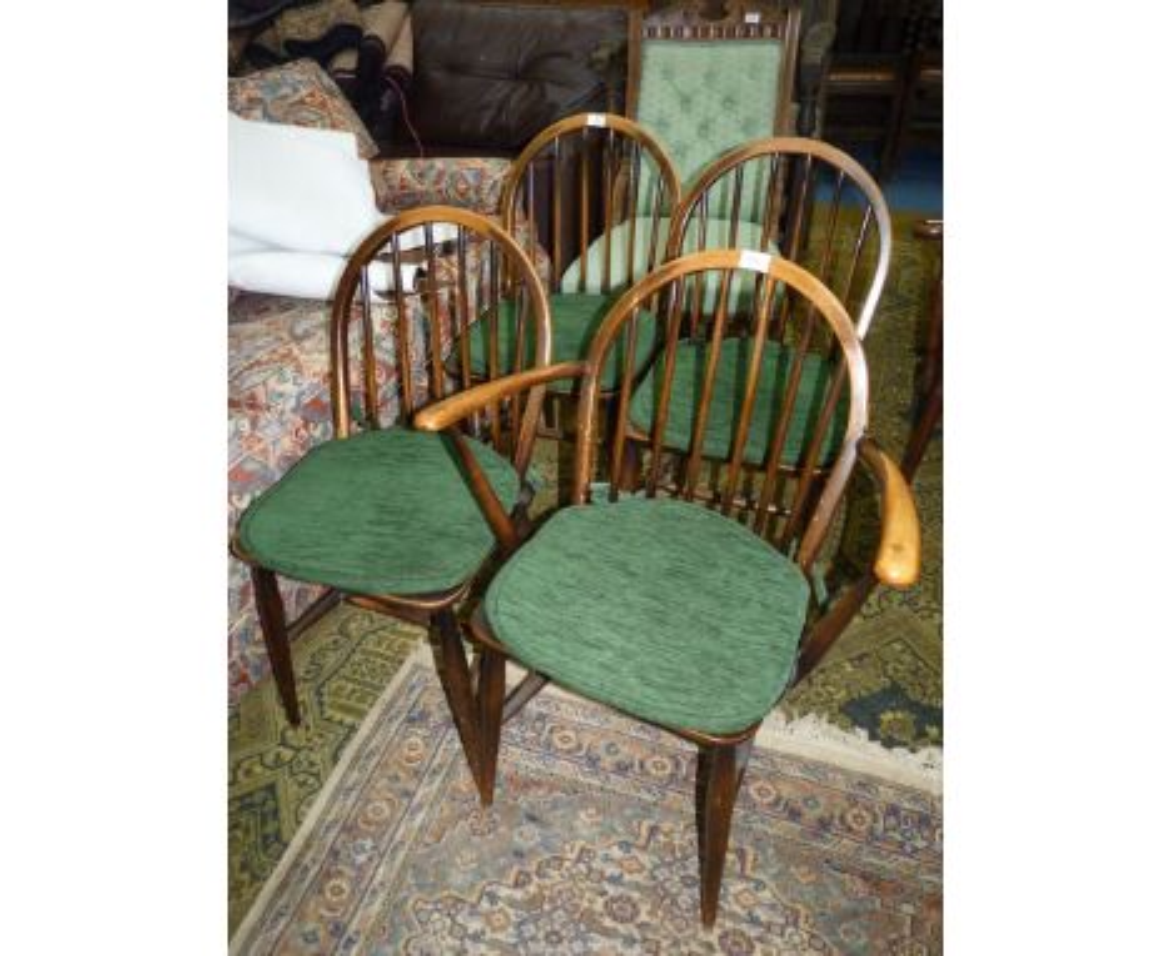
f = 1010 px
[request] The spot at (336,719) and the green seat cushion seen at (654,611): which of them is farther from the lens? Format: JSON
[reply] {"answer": "spot at (336,719)"}
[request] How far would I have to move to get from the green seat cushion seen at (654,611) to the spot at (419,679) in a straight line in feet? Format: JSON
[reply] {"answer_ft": 2.2}
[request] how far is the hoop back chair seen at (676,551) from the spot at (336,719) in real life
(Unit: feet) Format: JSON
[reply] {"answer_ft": 2.3}
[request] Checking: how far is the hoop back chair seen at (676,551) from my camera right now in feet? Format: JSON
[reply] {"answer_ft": 4.5}
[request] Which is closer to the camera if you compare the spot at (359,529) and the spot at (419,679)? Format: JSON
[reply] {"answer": "spot at (359,529)"}
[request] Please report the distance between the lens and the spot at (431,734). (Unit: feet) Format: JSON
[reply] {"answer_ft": 5.6}
